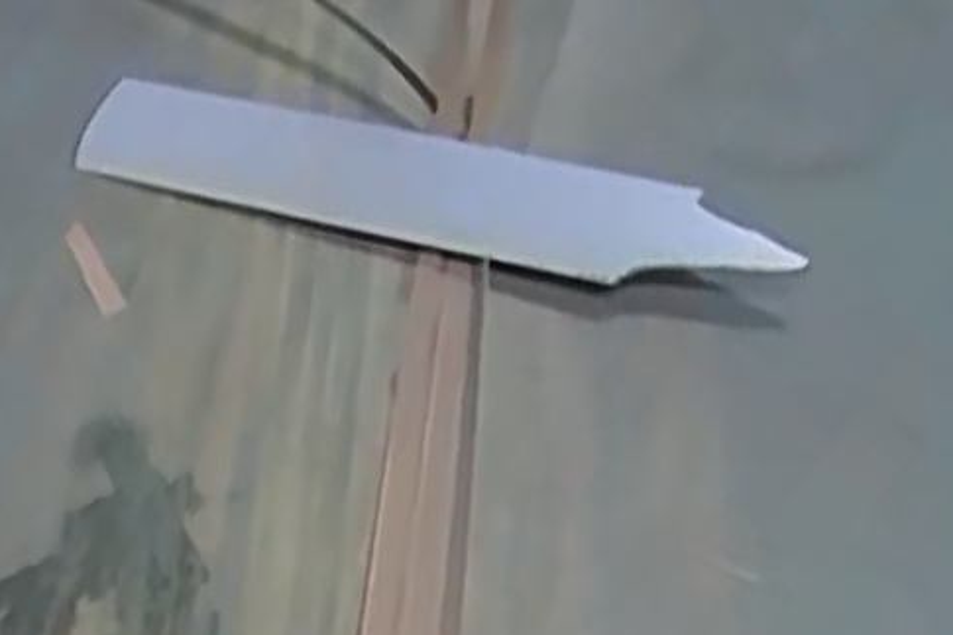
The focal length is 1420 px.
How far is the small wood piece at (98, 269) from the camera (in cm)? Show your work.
Edge pixels: (70, 226), (117, 313)
Real size ~ 5.2 cm
Size in the image = sqrt((117 - 70)**2 + (313 - 226)**2) = 99 px
Distance = focal length * real size / size in the image = 1420 * 5.2 / 99 = 74.6 cm
